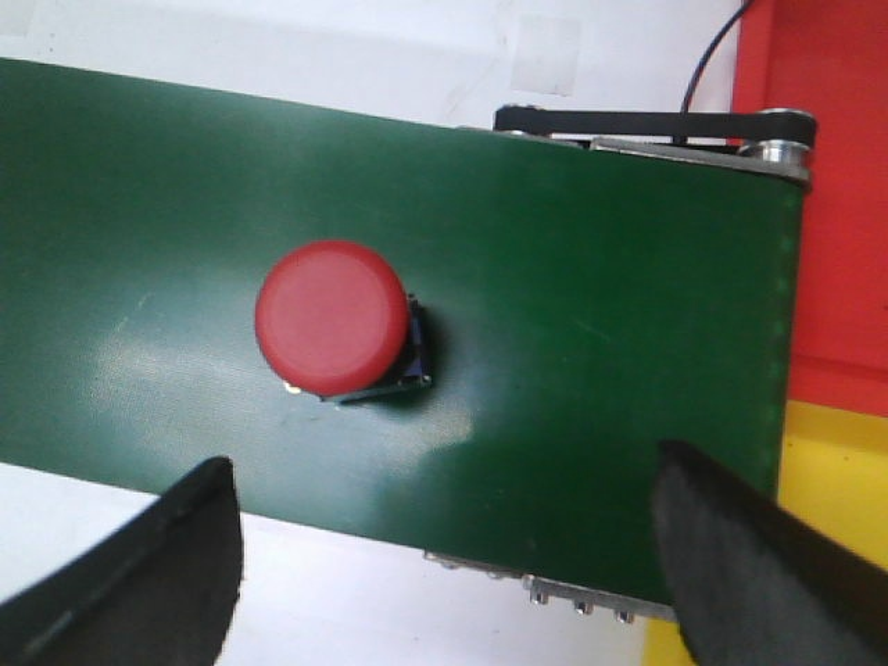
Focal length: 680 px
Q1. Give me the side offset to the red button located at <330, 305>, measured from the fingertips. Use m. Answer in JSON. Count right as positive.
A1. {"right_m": -0.030}

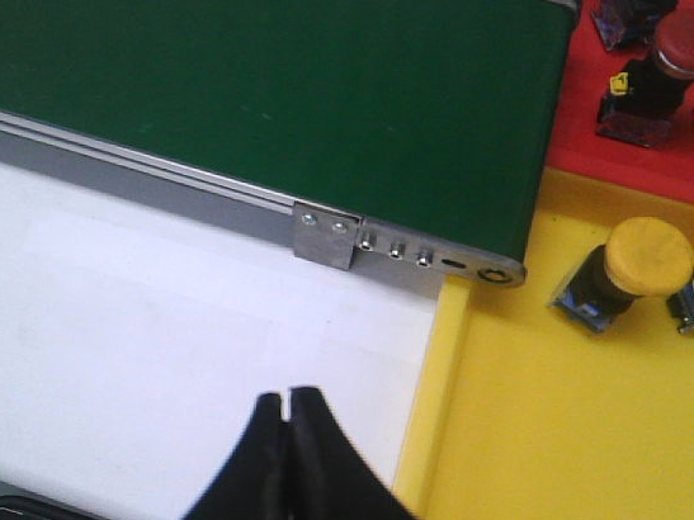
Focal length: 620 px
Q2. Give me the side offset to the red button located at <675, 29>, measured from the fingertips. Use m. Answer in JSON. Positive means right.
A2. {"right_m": 0.196}

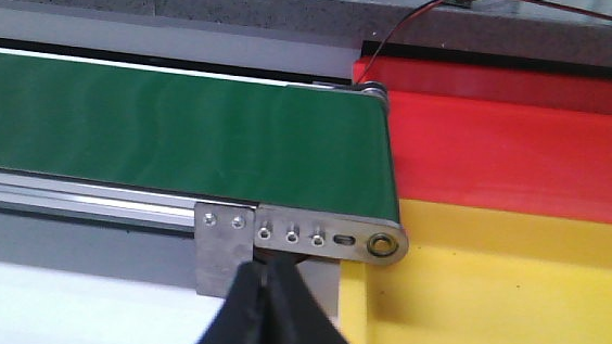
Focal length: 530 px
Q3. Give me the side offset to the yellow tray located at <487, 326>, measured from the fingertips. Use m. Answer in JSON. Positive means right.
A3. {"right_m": 0.127}

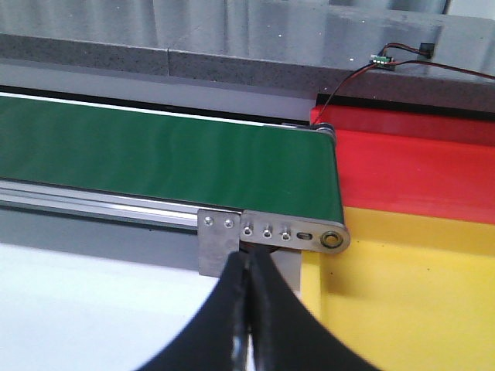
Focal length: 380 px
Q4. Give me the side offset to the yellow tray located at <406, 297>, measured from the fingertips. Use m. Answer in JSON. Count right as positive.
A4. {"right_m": 0.126}

